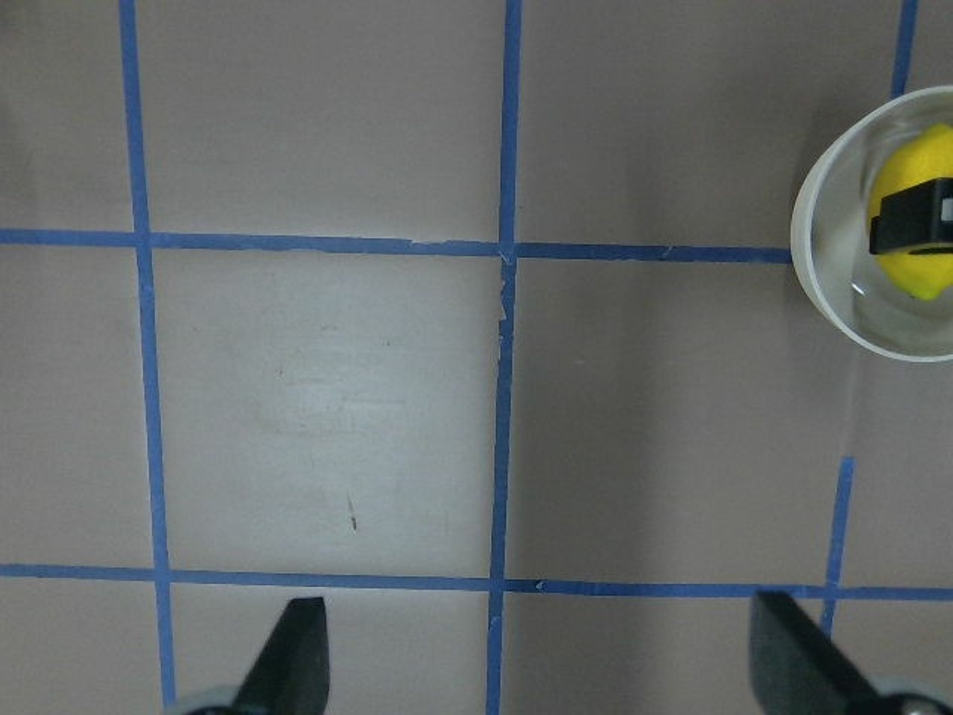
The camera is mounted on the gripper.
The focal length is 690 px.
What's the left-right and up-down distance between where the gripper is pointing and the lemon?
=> Go 237 mm right and 144 mm up.
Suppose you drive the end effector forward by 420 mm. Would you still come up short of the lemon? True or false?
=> False.
